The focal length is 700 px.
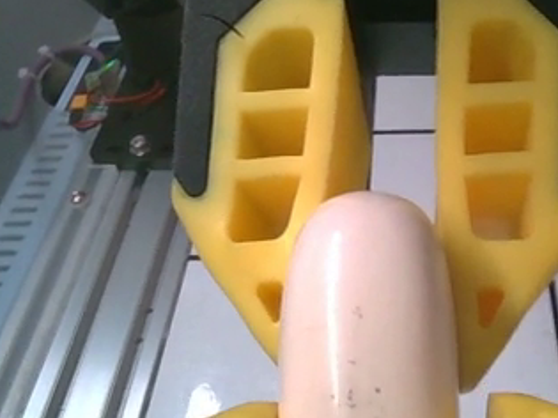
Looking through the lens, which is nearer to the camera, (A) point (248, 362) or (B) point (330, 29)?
(B) point (330, 29)

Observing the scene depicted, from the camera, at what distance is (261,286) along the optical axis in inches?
4.35

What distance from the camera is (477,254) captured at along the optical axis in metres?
0.10

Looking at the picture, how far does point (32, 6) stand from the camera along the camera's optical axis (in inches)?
24.35

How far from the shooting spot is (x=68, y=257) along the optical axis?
41.9cm

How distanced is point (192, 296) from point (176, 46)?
0.573ft

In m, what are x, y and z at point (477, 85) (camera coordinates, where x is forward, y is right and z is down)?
(0.105, 0.031, -0.019)

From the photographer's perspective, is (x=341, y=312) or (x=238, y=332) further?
(x=238, y=332)

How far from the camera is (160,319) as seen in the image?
14.98 inches

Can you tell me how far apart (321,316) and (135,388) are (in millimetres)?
290

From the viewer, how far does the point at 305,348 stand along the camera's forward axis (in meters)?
0.09

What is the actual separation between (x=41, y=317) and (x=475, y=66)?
13.13 inches

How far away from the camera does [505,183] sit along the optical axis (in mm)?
104

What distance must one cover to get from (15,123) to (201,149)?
1.289ft

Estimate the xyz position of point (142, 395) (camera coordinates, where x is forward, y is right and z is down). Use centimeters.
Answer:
(35.2, -6.4, 9.0)

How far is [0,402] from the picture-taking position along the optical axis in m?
0.36

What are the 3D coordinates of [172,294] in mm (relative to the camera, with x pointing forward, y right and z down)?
(389, -56, 46)

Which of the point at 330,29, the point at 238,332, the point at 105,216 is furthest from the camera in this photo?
the point at 105,216

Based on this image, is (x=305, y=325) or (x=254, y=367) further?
(x=254, y=367)

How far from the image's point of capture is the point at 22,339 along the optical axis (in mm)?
388

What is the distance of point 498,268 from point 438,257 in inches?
0.67

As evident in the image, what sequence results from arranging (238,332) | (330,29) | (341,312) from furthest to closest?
(238,332) → (330,29) → (341,312)
